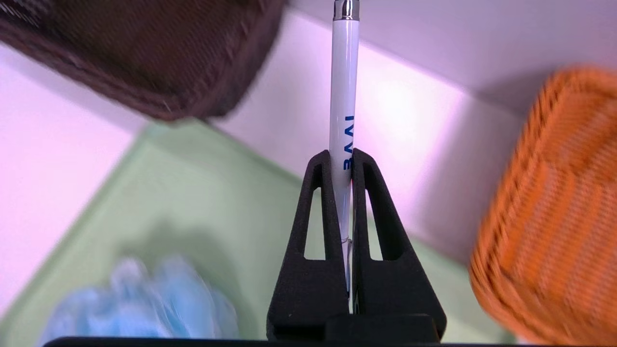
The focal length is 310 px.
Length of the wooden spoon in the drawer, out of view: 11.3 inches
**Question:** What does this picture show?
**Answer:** A black two-fingered gripper holds a white pen with blue lettering above a pale surface with a green area, with a dark brown basket, an orange basket and a crumpled light blue item blurred in the background.

**Question:** Range to the pen at x=344, y=96 in centimeters?
**Answer:** 10.2

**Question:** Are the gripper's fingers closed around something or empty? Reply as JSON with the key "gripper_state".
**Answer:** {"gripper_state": "closed around something"}

**Question:** Could you check if point x=30, y=153 is closer to the camera than 66 cm?
**Answer:** Yes

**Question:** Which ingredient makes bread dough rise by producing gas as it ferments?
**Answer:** Yeast

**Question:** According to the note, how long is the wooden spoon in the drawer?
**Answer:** The wooden spoon is 11.3 inches long.

**Question:** Work out how far point x=289, y=134 is from the camera's viewpoint. Report lengths in centimeters.
**Answer:** 31.9

